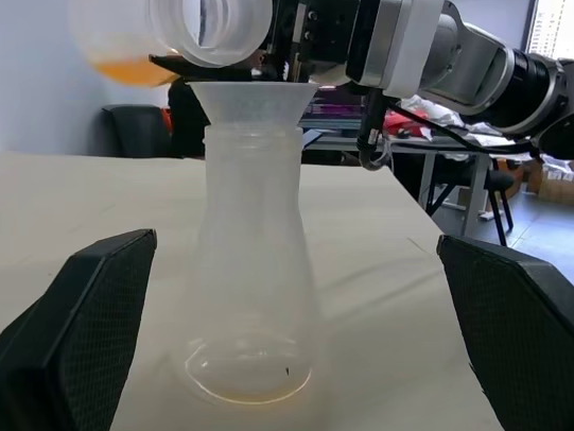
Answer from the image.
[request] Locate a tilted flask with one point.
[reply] (177, 18)
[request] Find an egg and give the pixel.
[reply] No egg visible.
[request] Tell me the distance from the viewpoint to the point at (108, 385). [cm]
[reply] 7
